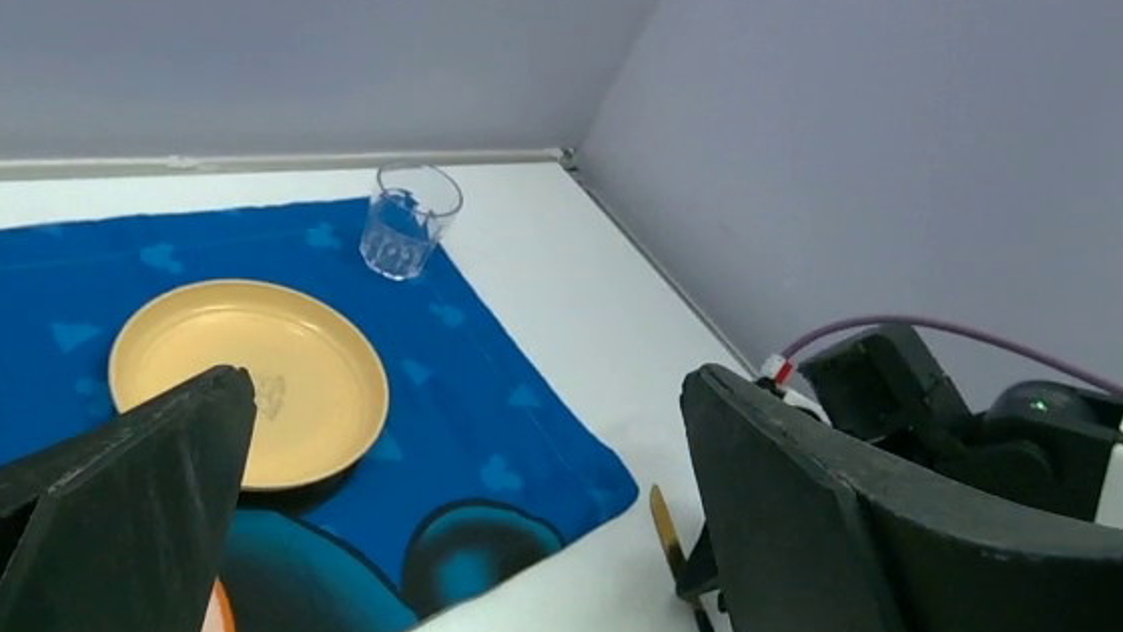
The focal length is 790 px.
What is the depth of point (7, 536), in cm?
7.6
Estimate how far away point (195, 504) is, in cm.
12.2
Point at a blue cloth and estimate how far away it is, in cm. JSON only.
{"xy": [33, 301], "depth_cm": 57.1}
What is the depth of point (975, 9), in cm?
71.3
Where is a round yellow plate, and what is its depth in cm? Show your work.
Position in the image: (317, 372)
Opposite edges: (143, 307), (367, 447)
Size in the image = √((367 - 143)² + (447 - 307)²) = 264 px
Real size ≈ 19.7 cm
Distance = focal length · real size / size in the image = 790 · 19.7 / 264 = 59.0 cm
